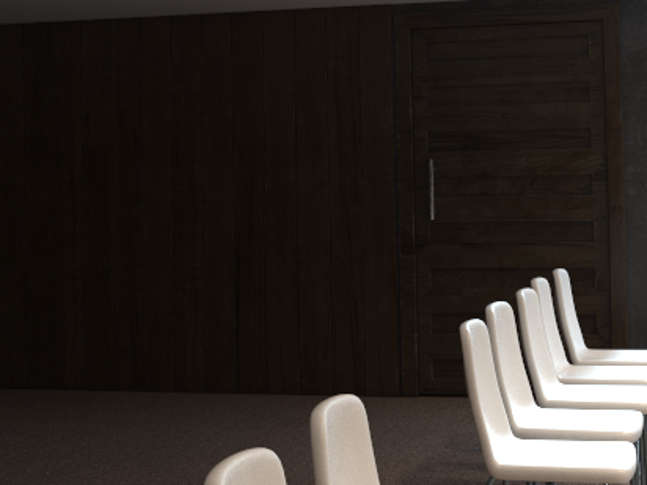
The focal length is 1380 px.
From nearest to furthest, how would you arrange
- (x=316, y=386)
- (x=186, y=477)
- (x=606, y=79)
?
(x=186, y=477) < (x=606, y=79) < (x=316, y=386)

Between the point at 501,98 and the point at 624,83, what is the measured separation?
0.76 m

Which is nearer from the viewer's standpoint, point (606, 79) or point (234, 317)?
point (606, 79)

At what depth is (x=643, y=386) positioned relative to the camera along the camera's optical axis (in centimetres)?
582

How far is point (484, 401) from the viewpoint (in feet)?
15.3

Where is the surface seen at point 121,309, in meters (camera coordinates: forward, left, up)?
(9.19, 1.32, -0.43)

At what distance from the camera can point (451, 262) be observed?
856 cm

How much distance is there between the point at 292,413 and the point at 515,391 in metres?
3.08

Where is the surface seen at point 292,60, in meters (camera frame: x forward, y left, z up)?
(8.76, 0.20, 1.17)

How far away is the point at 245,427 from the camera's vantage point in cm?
779

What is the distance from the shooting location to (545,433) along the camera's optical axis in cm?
495

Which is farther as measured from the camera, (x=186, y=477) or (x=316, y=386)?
(x=316, y=386)

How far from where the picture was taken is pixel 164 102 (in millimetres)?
9034

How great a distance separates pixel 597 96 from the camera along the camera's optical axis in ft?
27.0

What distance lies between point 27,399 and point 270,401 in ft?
5.24

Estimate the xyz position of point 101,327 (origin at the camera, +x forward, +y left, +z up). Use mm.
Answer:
(9244, 1462, -549)

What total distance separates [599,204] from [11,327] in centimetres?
401

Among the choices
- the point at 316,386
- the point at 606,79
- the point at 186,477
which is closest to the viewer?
the point at 186,477

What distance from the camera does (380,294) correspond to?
28.4ft

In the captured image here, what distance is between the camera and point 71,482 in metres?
6.53

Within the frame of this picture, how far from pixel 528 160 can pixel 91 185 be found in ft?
9.57

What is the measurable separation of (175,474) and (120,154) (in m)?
3.09
